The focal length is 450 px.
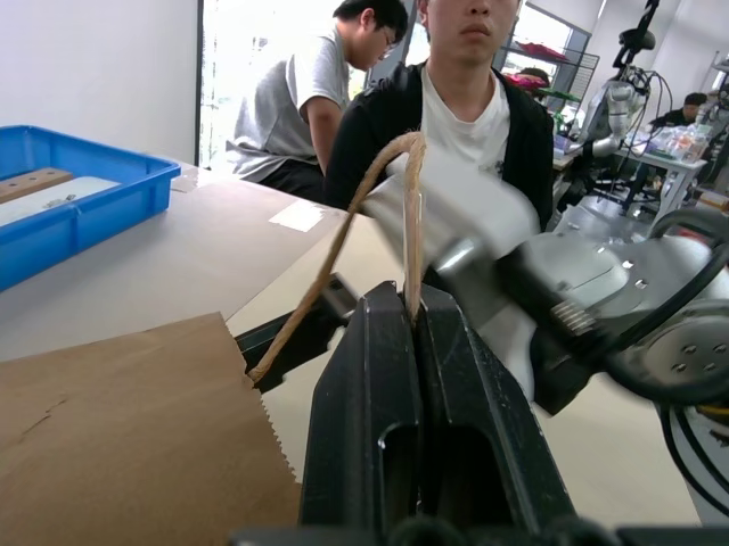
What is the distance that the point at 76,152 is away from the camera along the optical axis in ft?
1.948

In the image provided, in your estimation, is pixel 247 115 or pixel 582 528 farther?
pixel 247 115

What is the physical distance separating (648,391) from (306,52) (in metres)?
1.278

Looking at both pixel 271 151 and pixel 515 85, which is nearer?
pixel 515 85

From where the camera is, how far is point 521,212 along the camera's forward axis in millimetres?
177

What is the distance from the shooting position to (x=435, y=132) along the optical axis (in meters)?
0.908

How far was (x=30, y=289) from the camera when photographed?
0.402m

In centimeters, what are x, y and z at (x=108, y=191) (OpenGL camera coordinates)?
(-26.7, 8.7, -46.5)

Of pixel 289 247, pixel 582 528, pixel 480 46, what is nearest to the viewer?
pixel 582 528

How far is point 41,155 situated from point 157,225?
19.7 cm

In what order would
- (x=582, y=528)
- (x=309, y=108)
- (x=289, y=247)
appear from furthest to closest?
(x=309, y=108), (x=289, y=247), (x=582, y=528)

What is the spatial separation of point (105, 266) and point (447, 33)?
70.1 cm

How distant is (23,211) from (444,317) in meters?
0.534

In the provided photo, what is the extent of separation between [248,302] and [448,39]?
656 mm

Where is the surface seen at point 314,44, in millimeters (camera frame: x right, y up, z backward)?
(-137, 643, -1244)

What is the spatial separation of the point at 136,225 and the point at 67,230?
11.6 cm

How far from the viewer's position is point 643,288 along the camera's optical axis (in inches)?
7.78

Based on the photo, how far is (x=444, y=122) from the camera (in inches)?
35.57

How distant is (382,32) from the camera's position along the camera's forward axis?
53.22 inches

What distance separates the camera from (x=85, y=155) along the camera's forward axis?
59.3 cm

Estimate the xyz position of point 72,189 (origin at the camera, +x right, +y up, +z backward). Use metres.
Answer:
(-0.343, 0.101, -0.523)

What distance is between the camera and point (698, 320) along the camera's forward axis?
18.4 centimetres
